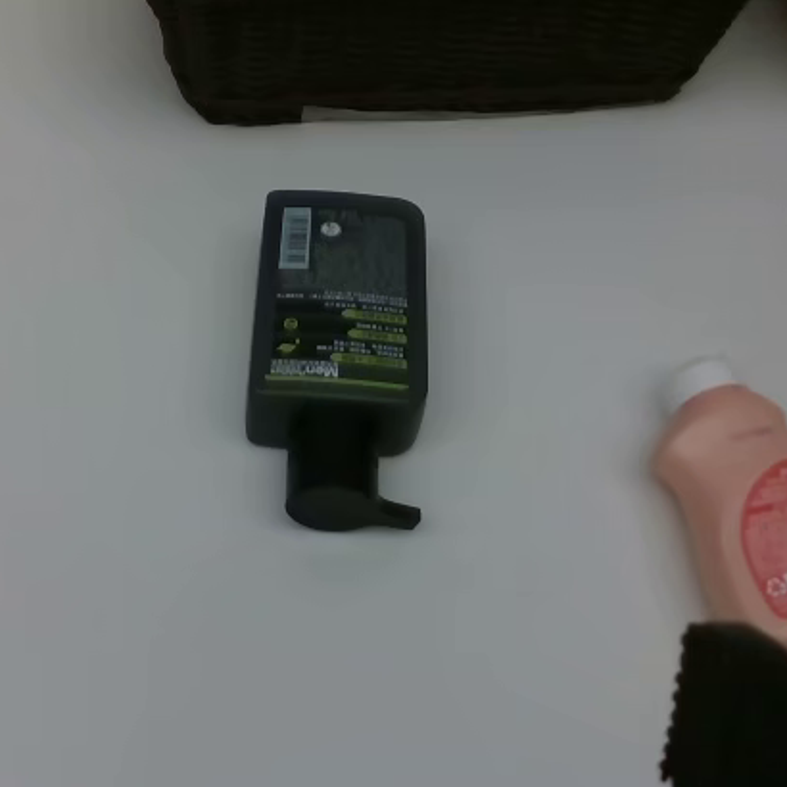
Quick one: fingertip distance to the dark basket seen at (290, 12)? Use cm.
38.9 cm.
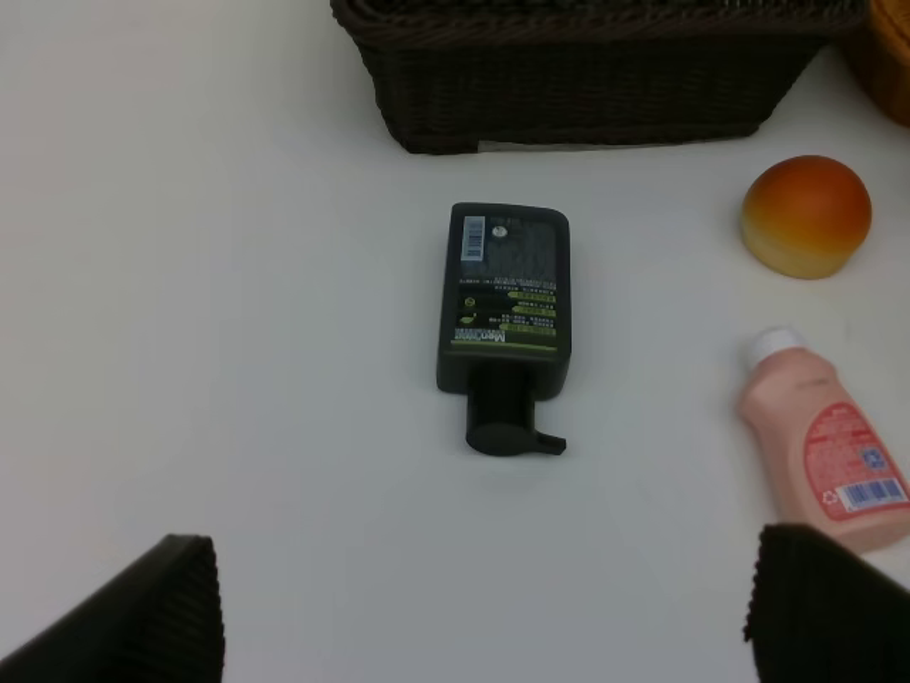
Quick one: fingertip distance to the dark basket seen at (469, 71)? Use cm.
38.9 cm.
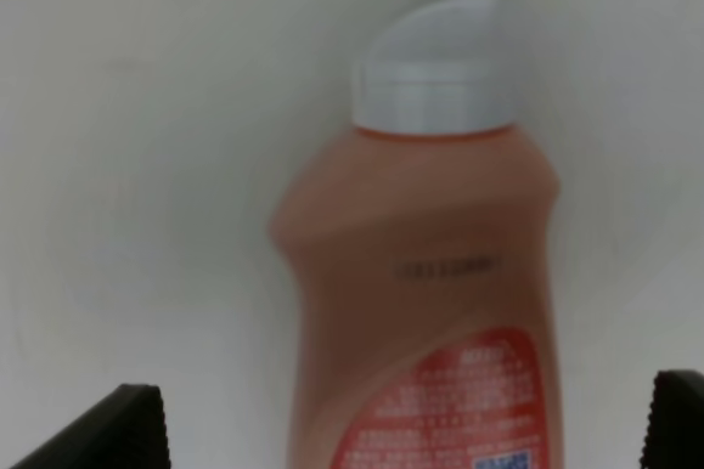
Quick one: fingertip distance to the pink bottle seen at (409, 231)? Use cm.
2.8 cm.
